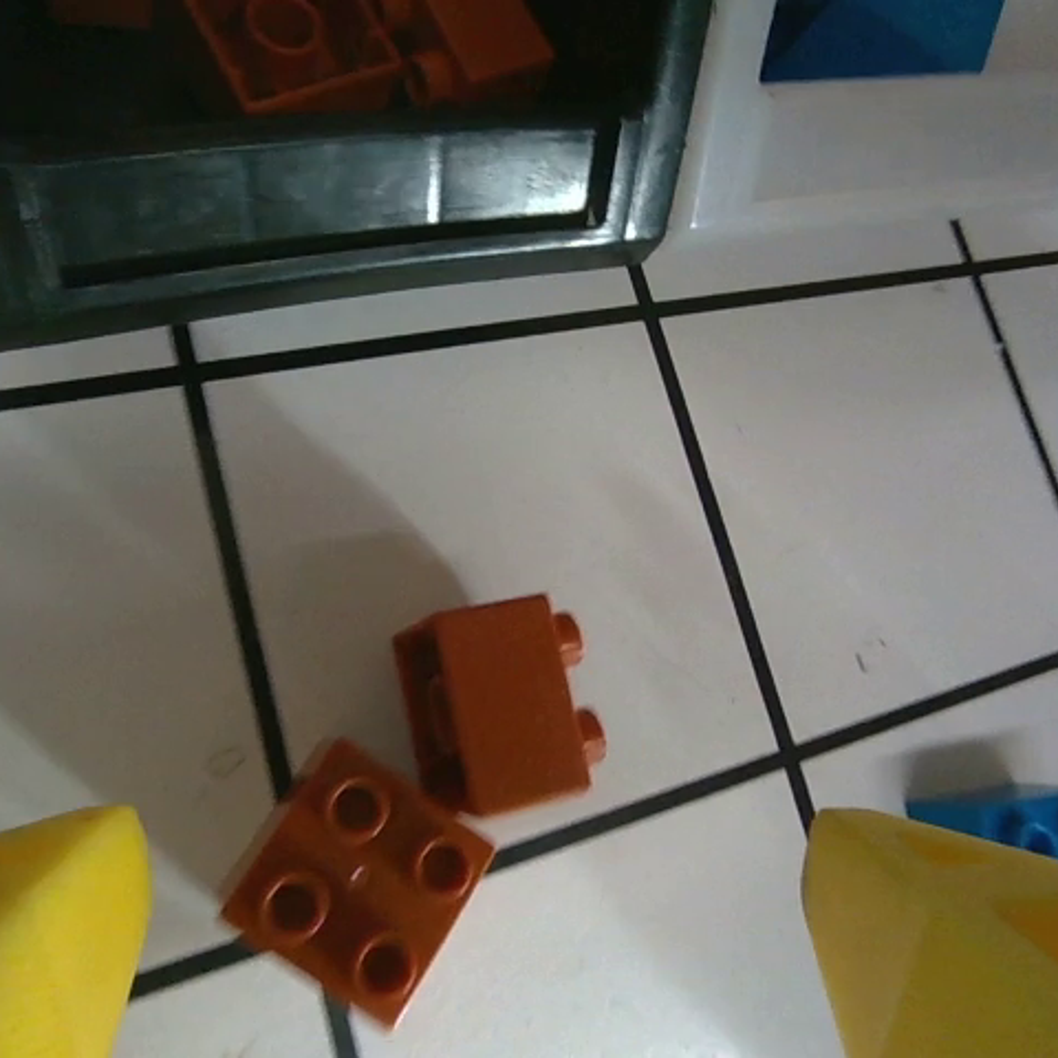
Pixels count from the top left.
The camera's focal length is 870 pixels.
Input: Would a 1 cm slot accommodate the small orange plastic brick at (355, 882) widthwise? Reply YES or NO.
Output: NO
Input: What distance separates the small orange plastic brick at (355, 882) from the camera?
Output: 131 mm
